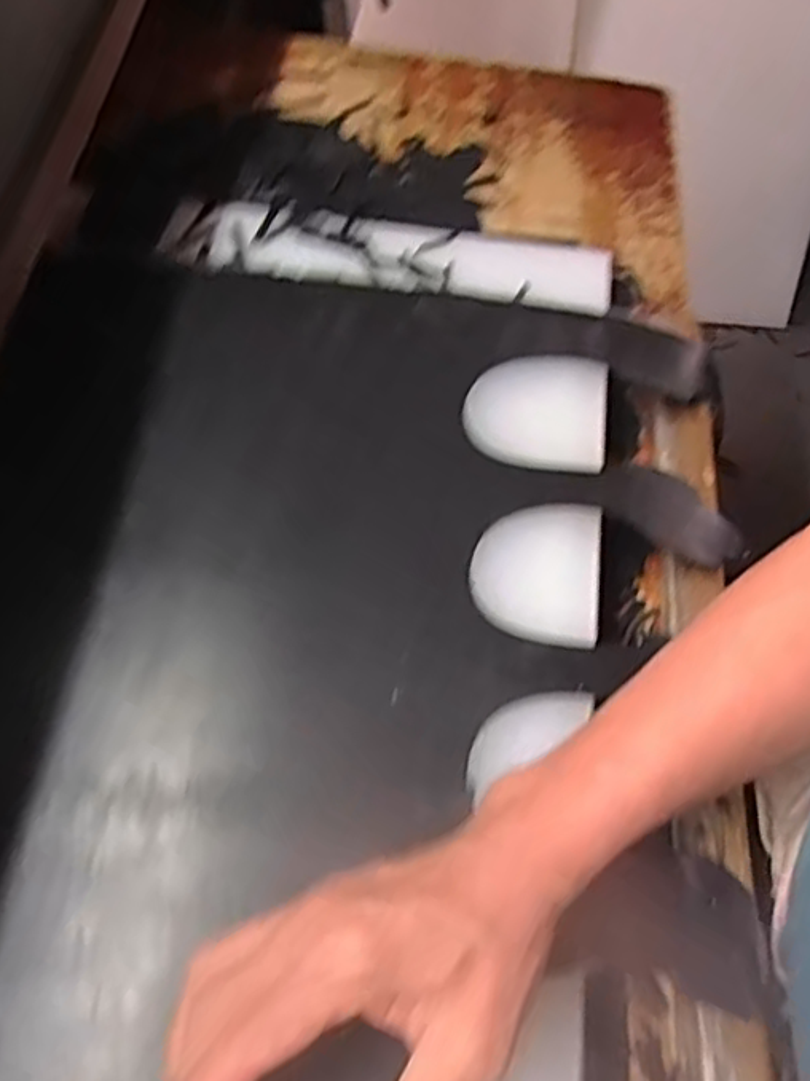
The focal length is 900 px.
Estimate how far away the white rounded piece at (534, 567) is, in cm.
46.6
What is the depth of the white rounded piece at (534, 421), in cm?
52.0
